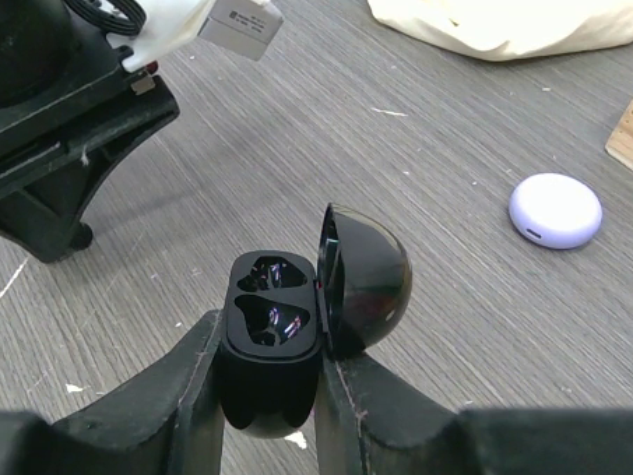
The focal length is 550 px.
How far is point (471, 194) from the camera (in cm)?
33.4
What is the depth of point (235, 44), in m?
0.24
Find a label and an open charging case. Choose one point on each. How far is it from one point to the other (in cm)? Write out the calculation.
Label: at (242, 18), depth ≈ 23.4 cm
Open charging case: at (266, 384), depth ≈ 10.9 cm
Difference in the image plane ≈ 12.8 cm
Depth difference = 23.4 - 10.9 = 12.5 cm
Straight-line distance = √(difference in the image plane² + depth difference²) = √(12.8² + 12.5²) = 17.9 cm
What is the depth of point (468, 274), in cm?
29.7
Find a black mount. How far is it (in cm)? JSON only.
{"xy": [27, 119], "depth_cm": 20.6}
